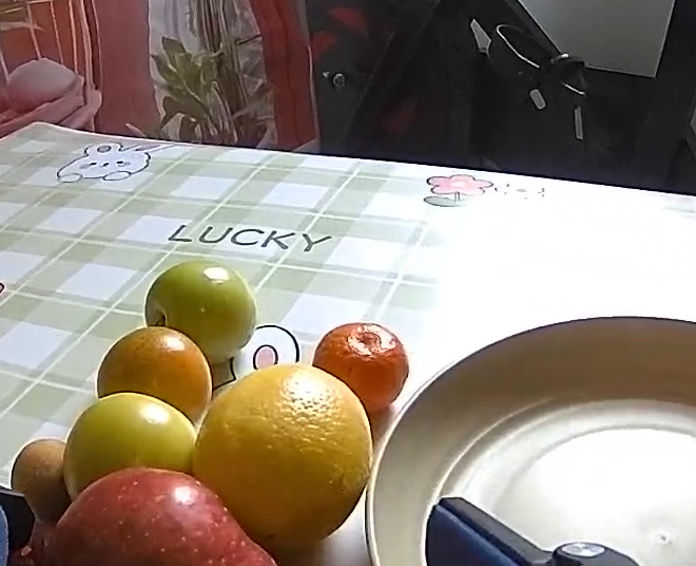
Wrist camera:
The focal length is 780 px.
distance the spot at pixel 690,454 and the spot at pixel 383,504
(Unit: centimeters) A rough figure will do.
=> approximately 12 cm
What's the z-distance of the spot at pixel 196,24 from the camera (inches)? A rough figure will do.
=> approximately 41 in
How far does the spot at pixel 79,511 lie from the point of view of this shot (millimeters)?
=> approximately 190 mm
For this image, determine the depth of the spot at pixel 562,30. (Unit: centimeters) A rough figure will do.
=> approximately 133 cm
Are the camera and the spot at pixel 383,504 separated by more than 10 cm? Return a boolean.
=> true
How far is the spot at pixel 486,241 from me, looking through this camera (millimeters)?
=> approximately 421 mm
